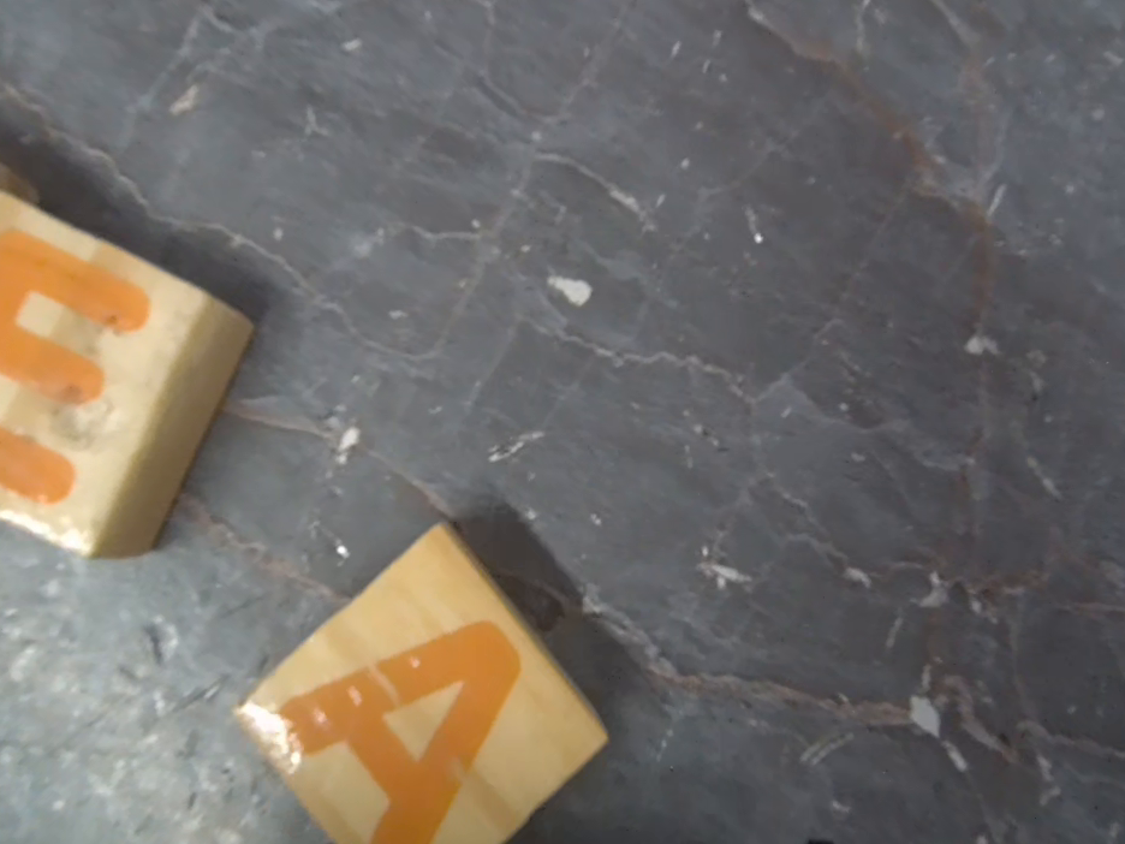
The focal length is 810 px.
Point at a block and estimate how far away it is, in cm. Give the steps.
Location: (426, 726)
Endpoints: (317, 824), (532, 631)
Size in pixels = sqrt((532 - 317)^2 + (824 - 631)^2) = 289 px
True size: about 3.0 cm
Depth = focal length * true size / size in pixels = 810 * 3.0 / 289 = 8.4 cm
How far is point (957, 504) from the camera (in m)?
0.112
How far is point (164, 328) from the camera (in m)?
0.088
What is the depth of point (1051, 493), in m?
0.114
